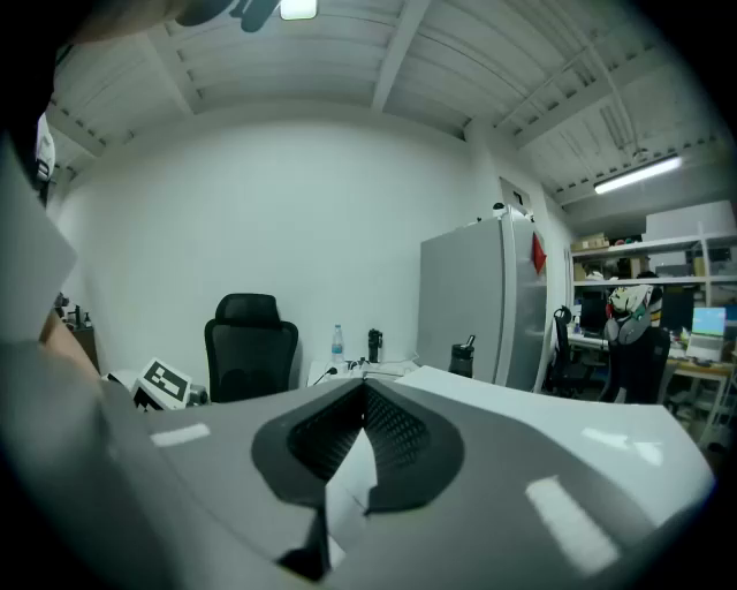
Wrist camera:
- From where the camera is, is the spot at column 397, row 186 the more distant one compared to the spot at column 487, row 227?
- Yes
- please estimate depth for the spot at column 454, row 220
Measure in cm. No need to be exact. Reply in plain English.
- It's roughly 118 centimeters from the lens.
- Would you say the spot at column 371, row 347 lies more than 170 centimeters from where the camera is?
- No
- Would the spot at column 358, row 204 be more than 200 centimeters from the camera in this shot?
- No
- Depth of the spot at column 431, row 182 from the viewer? Measure in cm. No need to be exact. Reply in plain English.
- Looks like 115 centimeters.
- How far into the scene is the spot at column 384, row 343, counting from the camera? Measure in cm. No need to be exact. Reply in plain English.
- Approximately 106 centimeters.
- Compute the norm of the vector from the spot at column 371, row 347 to the spot at column 384, row 343. Measure in cm. No need to be exact. Reply in plain English.
- Around 11 centimeters, point to point.
- How far from the spot at column 431, row 182 is the spot at column 454, row 220? Measure in cm. No need to be exact. Reply in plain English.
- I get 34 centimeters.
